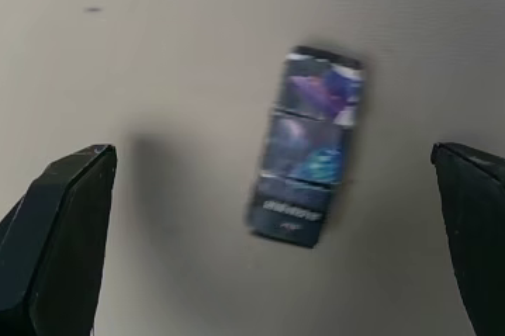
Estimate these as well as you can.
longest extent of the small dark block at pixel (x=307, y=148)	4.2 cm
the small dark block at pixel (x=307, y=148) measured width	1.8 cm
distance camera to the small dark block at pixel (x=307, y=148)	11.6 cm
